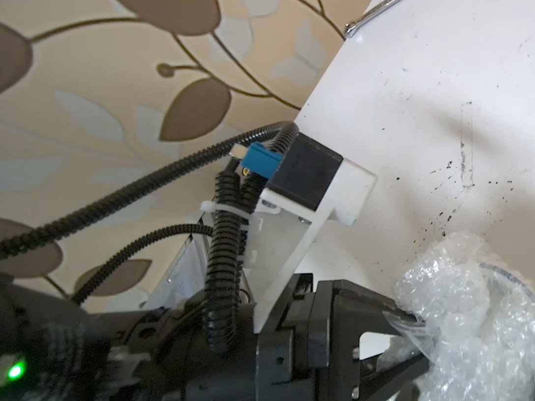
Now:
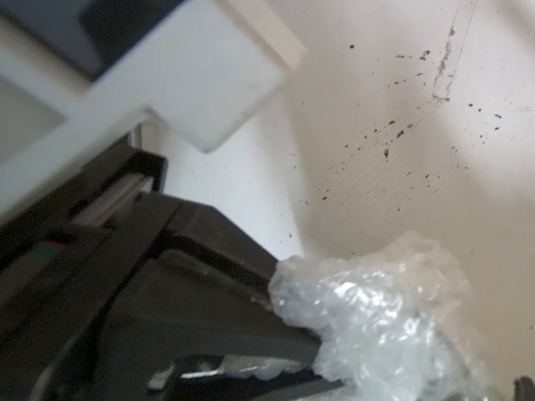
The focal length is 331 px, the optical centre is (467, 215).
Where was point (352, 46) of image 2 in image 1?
[398, 178]
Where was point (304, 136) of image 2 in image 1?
[382, 247]
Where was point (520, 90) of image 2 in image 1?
[518, 161]
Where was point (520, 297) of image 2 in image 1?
out of view
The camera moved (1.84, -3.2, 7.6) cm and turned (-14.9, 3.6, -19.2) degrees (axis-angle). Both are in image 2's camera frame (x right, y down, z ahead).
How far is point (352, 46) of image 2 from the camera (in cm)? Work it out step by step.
Match in image 1: (398, 178)
Lens distortion: small, but non-square pixels can throw off triangulation
Depth ~ 21.9 cm
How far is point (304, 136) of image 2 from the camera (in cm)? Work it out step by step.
Match in image 1: (382, 247)
Lens distortion: small, but non-square pixels can throw off triangulation
Depth ~ 21.7 cm
